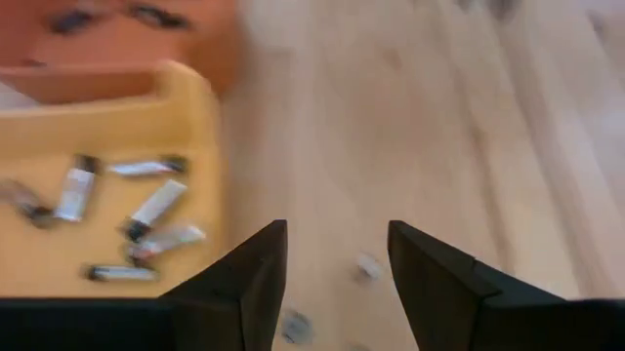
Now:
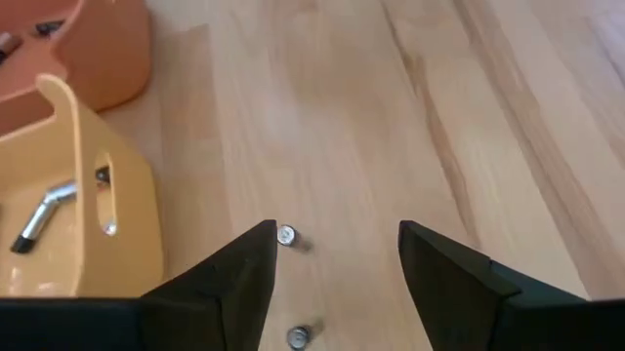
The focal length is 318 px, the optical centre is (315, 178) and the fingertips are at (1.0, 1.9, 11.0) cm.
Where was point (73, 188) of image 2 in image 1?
[159, 165]
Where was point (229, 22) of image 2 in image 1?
[314, 52]
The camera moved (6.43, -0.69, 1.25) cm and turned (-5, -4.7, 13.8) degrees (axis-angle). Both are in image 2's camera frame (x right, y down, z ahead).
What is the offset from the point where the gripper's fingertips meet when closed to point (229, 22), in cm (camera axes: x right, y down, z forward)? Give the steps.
Match in image 1: (314, 52)
Lens distortion: small
Without the rotation = (314, 52) rotated by (5, 4.7, -13.8) degrees = (306, 20)
Disparity in x = 306 - 229 = 77 px
Pixels from centre = 306 - 315 = -9 px
Depth = (focal length * move right - pixels from centre * move ahead) / disparity = (318 * 6.43 - (-9) * 1.25) / 77 = (2044.74 - (-11.25)) / 77 = 2055.99 / 77 = 26.7 cm
Right of the camera ≈ -7.3 cm
Down from the camera ≈ -13.2 cm
Offset = (right, down, depth) - fingertips = (-7.3, -13.2, 26.7) - (1.0, 1.9, 11.0) = (-8.3, -15.1, 15.7) cm
Between the fingers? no
